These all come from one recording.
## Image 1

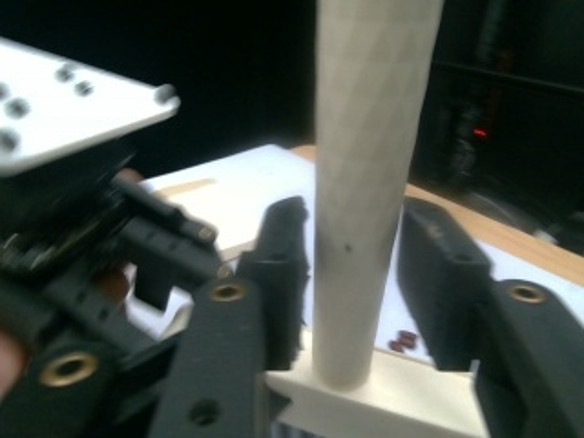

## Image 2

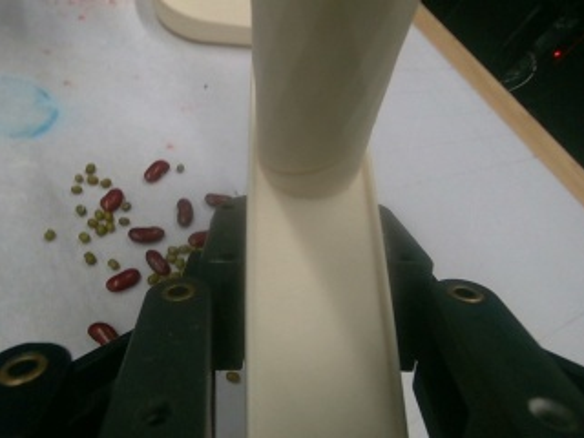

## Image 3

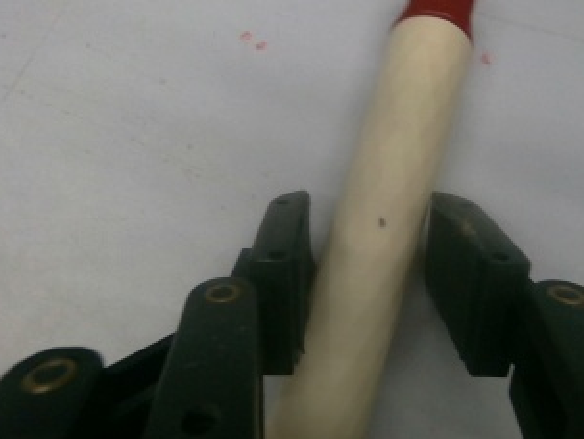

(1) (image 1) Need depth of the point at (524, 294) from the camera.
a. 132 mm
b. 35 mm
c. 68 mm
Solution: c.
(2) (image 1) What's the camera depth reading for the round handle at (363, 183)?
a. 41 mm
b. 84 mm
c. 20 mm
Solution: b.
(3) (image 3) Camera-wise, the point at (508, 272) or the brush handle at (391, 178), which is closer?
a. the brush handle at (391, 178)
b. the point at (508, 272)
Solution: b.
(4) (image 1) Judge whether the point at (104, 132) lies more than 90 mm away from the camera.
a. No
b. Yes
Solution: b.
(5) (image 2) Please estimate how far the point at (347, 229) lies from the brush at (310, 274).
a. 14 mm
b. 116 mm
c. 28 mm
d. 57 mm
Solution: a.
